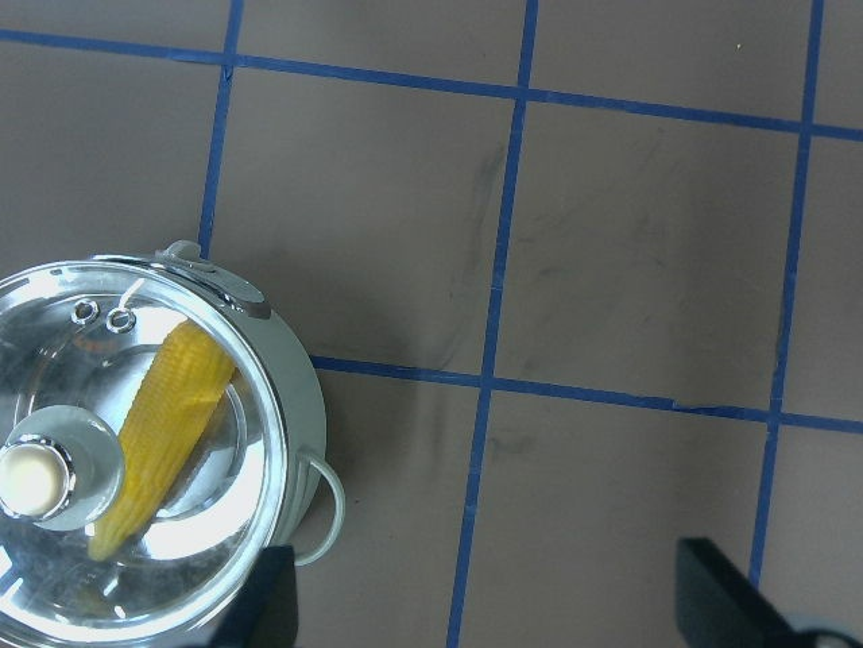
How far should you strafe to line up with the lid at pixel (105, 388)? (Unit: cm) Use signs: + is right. -26.1
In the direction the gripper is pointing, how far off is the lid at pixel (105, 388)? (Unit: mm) 309
